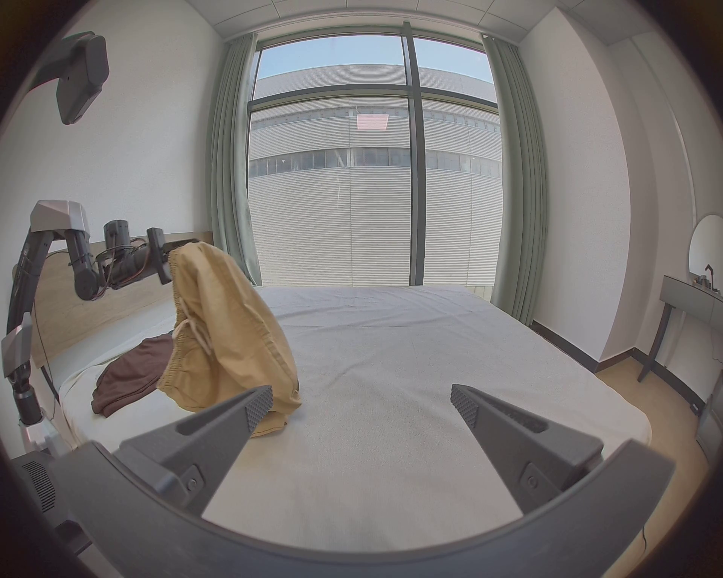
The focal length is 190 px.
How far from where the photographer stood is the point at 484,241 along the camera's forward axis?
1424 mm

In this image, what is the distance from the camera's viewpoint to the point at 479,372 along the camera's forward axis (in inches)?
19.58

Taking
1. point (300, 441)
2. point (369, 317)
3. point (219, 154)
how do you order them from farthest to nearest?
point (219, 154)
point (369, 317)
point (300, 441)

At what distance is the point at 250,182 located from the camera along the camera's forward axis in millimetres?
1389

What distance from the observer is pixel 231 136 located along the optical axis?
1.114 m

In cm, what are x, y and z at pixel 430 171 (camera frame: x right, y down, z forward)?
(53.4, -90.7, 131.7)

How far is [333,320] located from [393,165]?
1.317m

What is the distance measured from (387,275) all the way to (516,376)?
1.258m

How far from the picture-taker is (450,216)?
139.3cm

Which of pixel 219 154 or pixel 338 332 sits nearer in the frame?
pixel 338 332

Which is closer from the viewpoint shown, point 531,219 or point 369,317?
point 369,317

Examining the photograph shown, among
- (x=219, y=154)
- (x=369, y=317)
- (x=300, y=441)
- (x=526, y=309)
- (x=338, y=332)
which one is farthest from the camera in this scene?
(x=526, y=309)

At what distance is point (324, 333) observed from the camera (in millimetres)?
768

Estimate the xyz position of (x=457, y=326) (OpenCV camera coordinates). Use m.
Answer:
(0.420, 0.161, 0.794)

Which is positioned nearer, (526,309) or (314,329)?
(314,329)

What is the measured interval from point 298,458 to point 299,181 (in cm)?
168.4

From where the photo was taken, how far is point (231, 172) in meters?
1.198

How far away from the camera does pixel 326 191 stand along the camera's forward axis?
1.450 meters

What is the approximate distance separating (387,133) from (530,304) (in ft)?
6.229

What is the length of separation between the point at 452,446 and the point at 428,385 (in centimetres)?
18.8

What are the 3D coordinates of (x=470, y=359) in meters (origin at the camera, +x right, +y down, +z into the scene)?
(0.354, 0.226, 0.563)

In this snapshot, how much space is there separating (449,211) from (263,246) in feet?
5.046

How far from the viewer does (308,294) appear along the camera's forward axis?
130.3 centimetres
